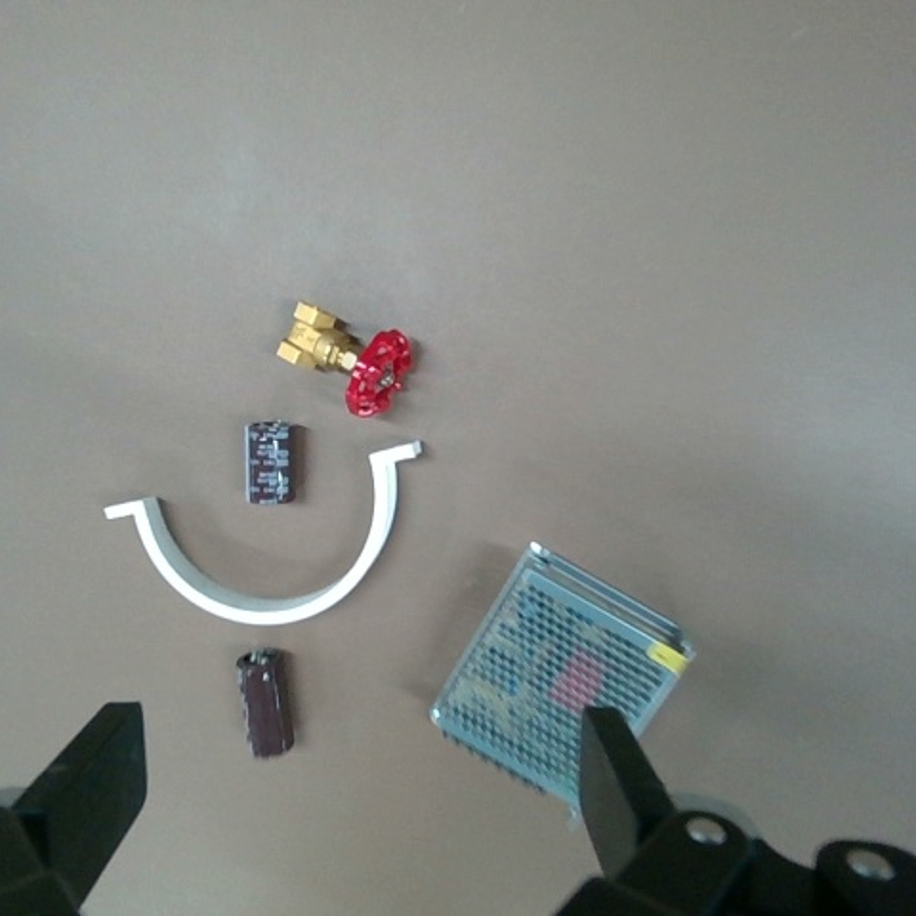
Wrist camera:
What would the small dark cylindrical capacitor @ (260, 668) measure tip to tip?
Maybe 6.7 cm.
